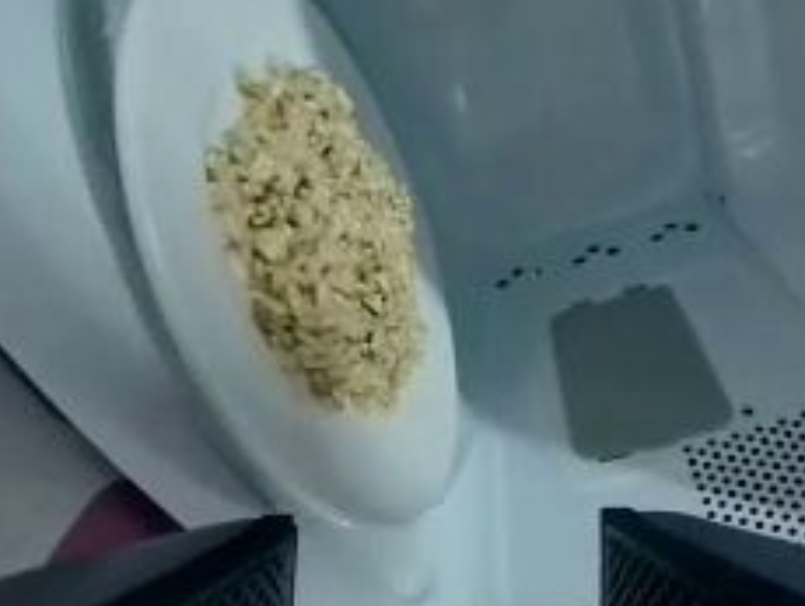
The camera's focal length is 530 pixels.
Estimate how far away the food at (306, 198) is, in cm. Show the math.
True size ≈ 8.6 cm
Opposite edges: (259, 75), (388, 408)
Apparent size = sqrt((388 - 259)^2 + (408 - 75)^2) = 357 px
Depth = focal length * true size / apparent size = 530 * 8.6 / 357 = 12.8 cm
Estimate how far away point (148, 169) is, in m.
0.075
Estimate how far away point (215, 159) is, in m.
0.091
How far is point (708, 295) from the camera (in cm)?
26.8
